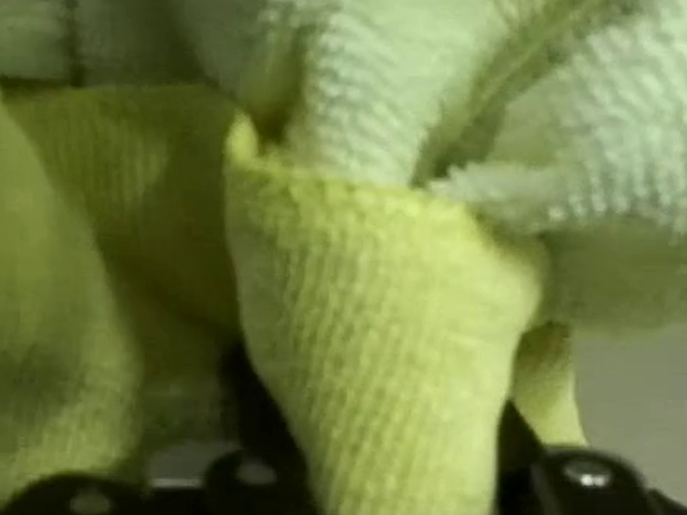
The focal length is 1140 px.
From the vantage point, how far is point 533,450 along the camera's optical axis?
0.140 m

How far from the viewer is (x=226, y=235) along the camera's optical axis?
0.128m

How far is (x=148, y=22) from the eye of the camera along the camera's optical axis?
140 mm

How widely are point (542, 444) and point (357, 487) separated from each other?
0.130ft

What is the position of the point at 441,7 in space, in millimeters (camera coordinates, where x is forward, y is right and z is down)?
(130, 10, -28)

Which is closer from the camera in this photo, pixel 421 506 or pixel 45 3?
pixel 421 506

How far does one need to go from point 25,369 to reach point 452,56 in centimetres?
6.0

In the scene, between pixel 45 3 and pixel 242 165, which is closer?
pixel 242 165

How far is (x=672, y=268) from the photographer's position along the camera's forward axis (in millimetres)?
133

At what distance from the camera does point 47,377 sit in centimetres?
13.1

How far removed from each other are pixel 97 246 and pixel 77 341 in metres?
0.013

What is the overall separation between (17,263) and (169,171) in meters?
0.022

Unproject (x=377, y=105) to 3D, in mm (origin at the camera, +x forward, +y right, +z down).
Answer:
(126, 3, -17)

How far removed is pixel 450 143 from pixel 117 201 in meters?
0.040

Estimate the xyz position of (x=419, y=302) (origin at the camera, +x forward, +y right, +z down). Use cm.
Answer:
(12.3, 0.8, 0.5)

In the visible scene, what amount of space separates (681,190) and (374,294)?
0.033m

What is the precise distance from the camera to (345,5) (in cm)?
12.7

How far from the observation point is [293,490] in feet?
0.408

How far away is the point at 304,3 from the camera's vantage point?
0.413 ft

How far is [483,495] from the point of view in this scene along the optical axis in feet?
0.425
